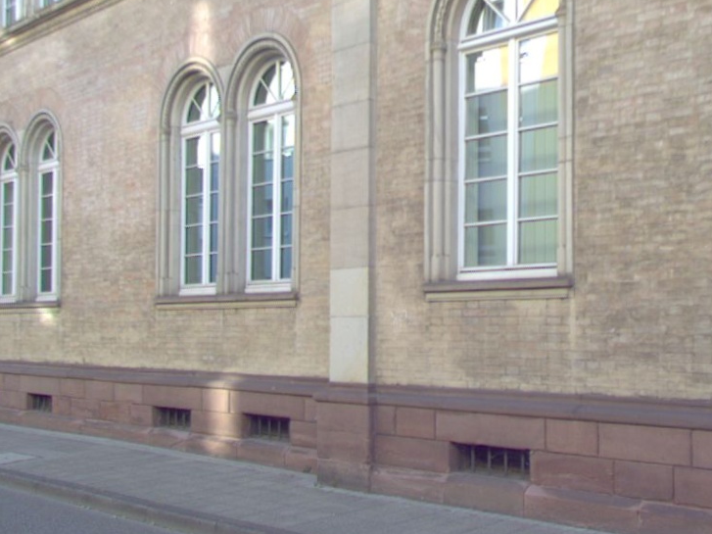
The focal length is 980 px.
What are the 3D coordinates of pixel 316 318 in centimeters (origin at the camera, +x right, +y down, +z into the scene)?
(-38, 51, 994)

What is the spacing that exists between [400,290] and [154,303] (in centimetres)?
451

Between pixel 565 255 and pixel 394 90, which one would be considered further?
pixel 394 90

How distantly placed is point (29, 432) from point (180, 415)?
3.19 metres

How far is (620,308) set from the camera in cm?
698

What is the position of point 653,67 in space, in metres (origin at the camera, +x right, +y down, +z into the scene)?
(2.12, -1.38, 6.85)

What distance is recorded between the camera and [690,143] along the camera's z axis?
21.7ft

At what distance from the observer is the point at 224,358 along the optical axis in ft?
36.5

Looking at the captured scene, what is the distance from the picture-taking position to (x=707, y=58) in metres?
6.58

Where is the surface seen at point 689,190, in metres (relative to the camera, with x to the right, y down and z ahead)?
(2.30, -0.51, 6.59)

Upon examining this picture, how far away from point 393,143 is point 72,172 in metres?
6.77

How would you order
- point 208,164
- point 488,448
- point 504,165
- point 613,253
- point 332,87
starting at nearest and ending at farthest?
point 613,253 < point 488,448 < point 504,165 < point 332,87 < point 208,164

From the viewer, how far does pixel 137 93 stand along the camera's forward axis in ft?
41.7

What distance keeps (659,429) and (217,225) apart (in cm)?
615

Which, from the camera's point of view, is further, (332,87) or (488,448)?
(332,87)

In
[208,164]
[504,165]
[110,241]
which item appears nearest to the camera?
[504,165]

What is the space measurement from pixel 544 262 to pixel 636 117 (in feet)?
5.79

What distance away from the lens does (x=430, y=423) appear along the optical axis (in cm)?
818

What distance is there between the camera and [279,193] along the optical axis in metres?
10.9

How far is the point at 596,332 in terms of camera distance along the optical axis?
709 centimetres

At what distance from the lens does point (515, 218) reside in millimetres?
7997

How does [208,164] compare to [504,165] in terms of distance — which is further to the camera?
[208,164]

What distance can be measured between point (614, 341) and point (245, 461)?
4893 mm
